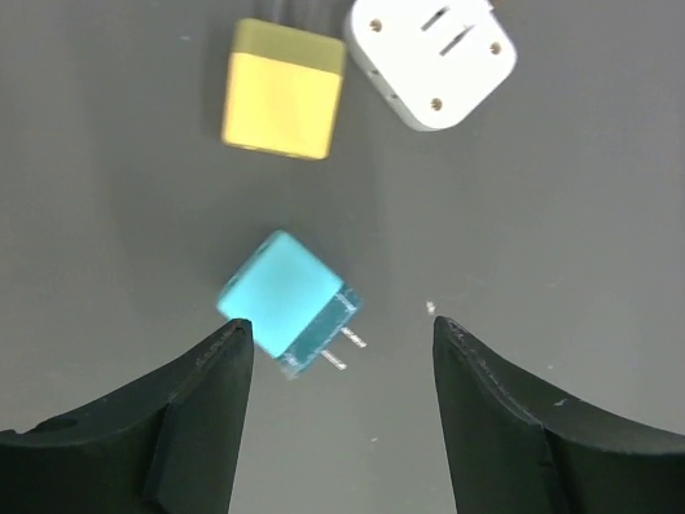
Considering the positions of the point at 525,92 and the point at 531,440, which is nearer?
the point at 531,440

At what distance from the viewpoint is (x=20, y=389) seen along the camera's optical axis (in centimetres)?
20.3

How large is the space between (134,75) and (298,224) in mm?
88

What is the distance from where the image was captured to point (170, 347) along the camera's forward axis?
21.6cm

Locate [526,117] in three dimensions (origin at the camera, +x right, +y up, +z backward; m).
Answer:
(0.088, 0.067, -0.243)

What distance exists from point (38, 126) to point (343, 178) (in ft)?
0.403

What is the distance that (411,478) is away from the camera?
0.254 m

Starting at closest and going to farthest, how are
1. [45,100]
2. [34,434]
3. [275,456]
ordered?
[34,434]
[45,100]
[275,456]

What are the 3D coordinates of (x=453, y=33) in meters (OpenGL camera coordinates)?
(0.047, 0.094, -0.214)

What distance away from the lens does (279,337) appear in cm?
20.0

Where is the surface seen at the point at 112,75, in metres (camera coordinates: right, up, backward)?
(-0.090, 0.071, -0.197)

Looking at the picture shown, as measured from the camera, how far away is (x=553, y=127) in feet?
0.810

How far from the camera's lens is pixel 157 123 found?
0.666 feet

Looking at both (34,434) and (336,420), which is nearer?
(34,434)

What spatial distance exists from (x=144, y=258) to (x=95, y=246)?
1.9 cm

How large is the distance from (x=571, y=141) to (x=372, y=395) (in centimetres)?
15.8

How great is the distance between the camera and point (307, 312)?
0.201 meters

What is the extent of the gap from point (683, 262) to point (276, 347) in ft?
0.754

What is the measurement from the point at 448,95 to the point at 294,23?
71 mm

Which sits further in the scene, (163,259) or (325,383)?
(325,383)

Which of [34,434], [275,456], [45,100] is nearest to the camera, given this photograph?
[34,434]

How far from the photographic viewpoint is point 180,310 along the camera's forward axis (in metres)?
0.215

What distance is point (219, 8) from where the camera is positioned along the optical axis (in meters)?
0.203
